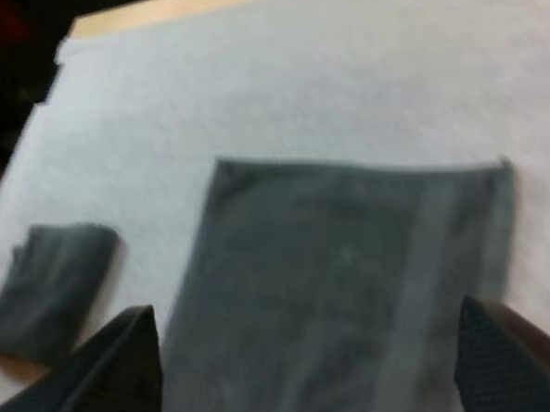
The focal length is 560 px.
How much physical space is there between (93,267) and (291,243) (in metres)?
0.237

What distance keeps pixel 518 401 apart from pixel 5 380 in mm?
636

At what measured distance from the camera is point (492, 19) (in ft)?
1.612

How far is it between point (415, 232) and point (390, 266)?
0.033m

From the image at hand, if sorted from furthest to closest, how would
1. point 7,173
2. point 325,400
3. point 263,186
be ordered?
point 7,173 > point 263,186 > point 325,400

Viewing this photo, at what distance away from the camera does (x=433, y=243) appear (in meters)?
0.433

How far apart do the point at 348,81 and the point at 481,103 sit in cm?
13.2

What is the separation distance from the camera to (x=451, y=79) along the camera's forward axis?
487mm

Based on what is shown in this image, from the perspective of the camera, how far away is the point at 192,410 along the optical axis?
0.474 meters

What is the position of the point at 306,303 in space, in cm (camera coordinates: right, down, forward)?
(2.6, 8.0, 46.4)

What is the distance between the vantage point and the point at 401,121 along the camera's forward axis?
495 millimetres

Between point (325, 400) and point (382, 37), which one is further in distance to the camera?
point (382, 37)

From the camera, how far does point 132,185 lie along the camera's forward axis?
64.4 cm

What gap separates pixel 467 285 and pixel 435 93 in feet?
0.575

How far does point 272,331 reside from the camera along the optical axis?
1.533ft

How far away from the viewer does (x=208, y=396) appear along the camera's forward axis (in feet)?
1.550

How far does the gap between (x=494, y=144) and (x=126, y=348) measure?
1.326ft

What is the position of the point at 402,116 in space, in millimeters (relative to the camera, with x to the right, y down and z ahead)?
(112, -79, 497)

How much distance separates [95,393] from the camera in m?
0.083

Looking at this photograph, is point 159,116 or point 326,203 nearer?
point 326,203

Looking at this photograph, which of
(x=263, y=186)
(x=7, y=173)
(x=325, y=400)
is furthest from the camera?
(x=7, y=173)

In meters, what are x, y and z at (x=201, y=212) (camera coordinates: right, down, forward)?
(-0.074, 0.007, 0.571)

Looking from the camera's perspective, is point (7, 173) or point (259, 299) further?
point (7, 173)
